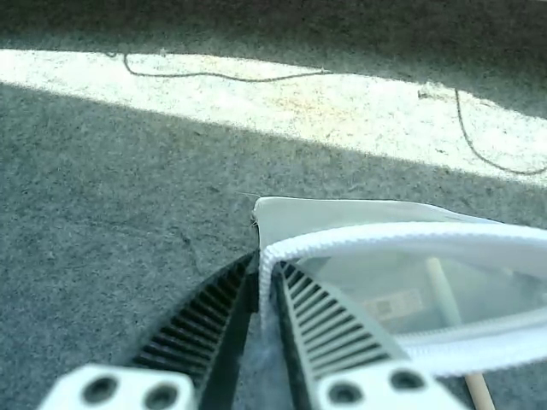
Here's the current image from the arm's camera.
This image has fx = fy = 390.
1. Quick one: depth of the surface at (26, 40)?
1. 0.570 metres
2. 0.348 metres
2
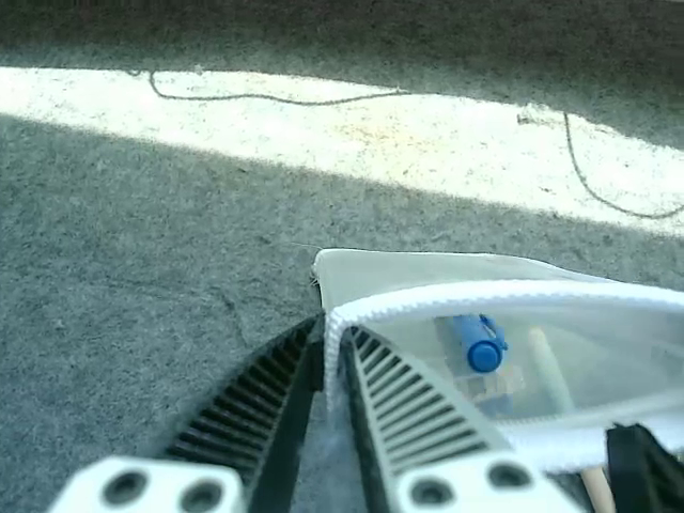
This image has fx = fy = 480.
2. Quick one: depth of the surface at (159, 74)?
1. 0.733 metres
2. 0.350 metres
2
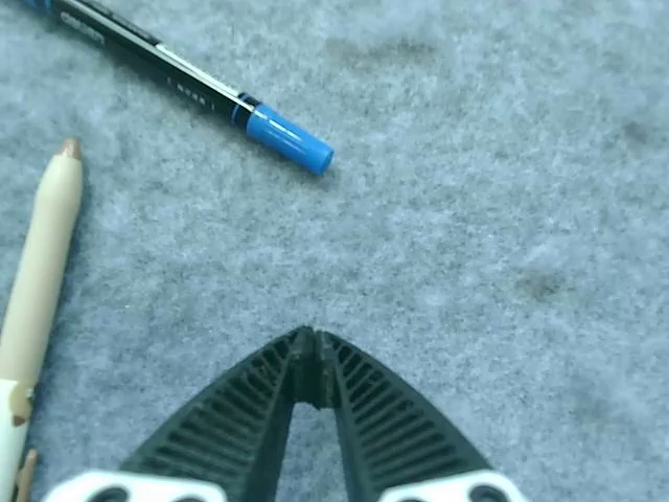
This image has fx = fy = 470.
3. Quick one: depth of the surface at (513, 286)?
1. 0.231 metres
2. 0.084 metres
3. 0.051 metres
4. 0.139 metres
4
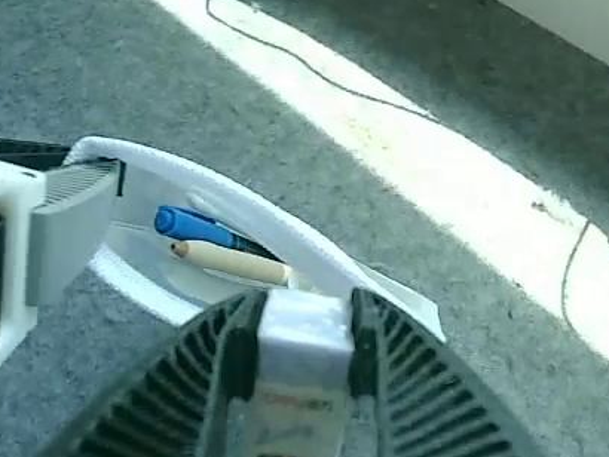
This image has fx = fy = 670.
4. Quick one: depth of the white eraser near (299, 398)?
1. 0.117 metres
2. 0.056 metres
1
